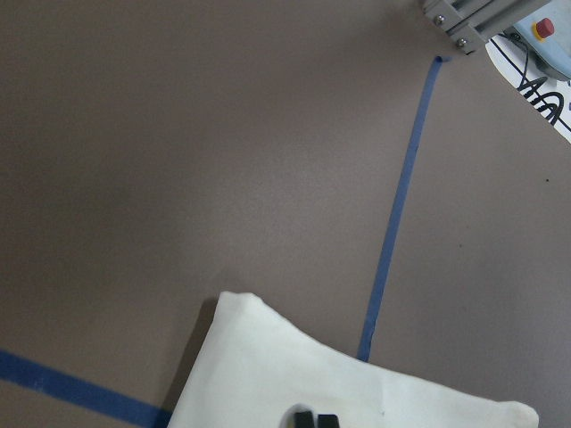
foreground pick, point (534, 61) vs point (475, 295) = Point (475, 295)
depth of point (329, 70) = 31.1 cm
less depth (point (374, 260) vs point (152, 47)) = Point (152, 47)
depth at point (315, 366) = 24.5 cm
point (340, 402) distance from point (475, 295) = 16.1 cm
depth reading for point (340, 402) = 24.9 cm
